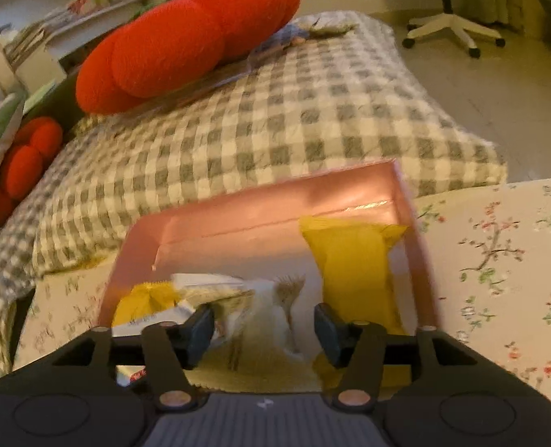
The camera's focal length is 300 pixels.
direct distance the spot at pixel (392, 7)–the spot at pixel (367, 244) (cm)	203.3
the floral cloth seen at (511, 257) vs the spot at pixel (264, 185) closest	floral cloth seen at (511, 257)
